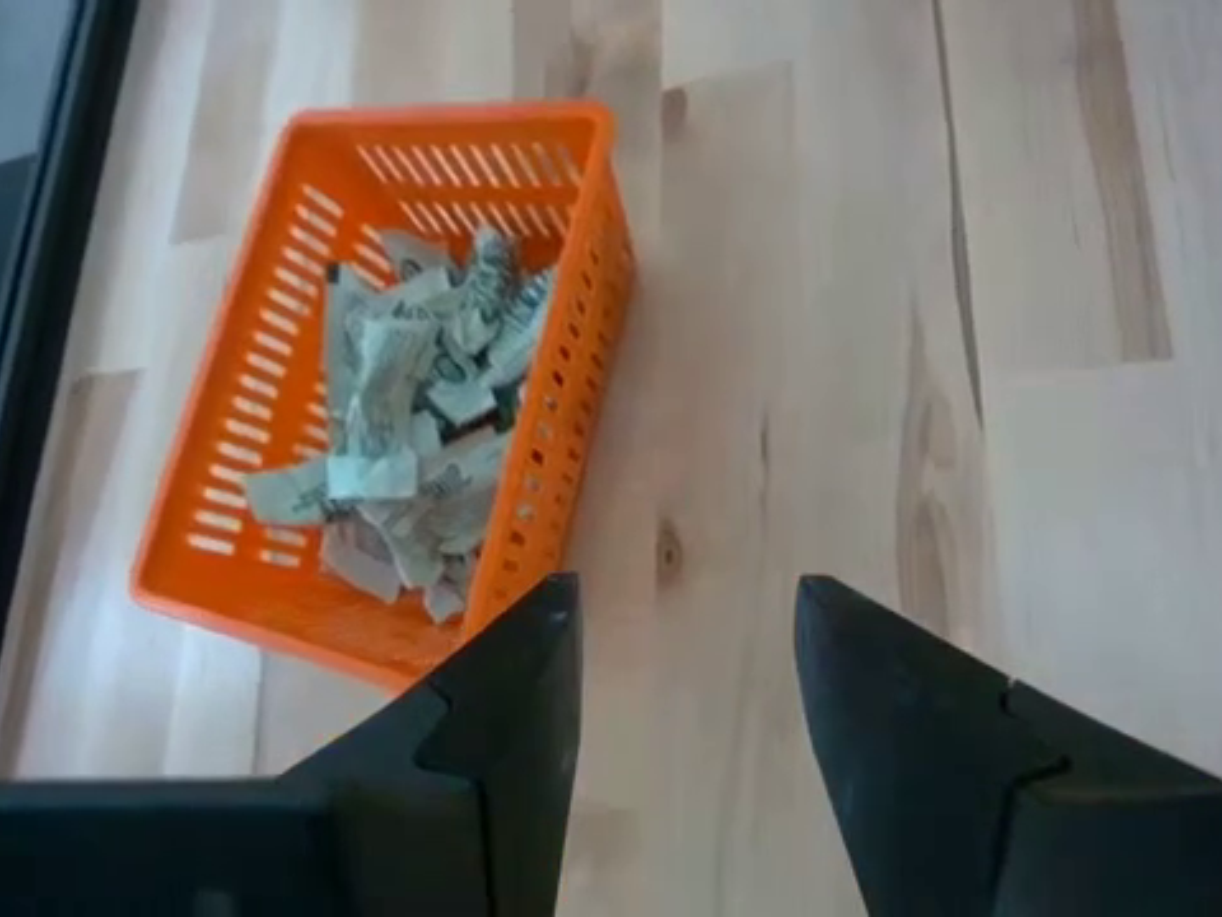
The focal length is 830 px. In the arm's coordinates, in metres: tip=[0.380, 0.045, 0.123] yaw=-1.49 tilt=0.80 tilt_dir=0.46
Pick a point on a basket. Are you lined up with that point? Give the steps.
Basket: at (423, 169)
Spot straight below the gripper: (819, 697)
Gap right in the picture ≈ -0.097 m
Gap up in the picture ≈ 0.155 m
Picture right, in the arm's axes = (cos(yaw), sin(yaw)) = (cos(-1.49), sin(-1.49)) = (0.081, -0.997)
Picture up, in the arm's axes = (-sin(yaw), cos(yaw)) = (0.997, 0.081)
Move = gap right * picture right + gap up * picture up = -0.097 * (0.081, -0.997) + 0.155 * (0.997, 0.081) = (0.147, 0.109) m
Goal = tip + move = (0.380, 0.045) + (0.147, 0.109) = (0.527, 0.154) m
Length of the move = sqrt(0.147^2 + 0.109^2) = 0.183 m
Lined up (within 0.02 m)? 0.183 >= 0.02, so no
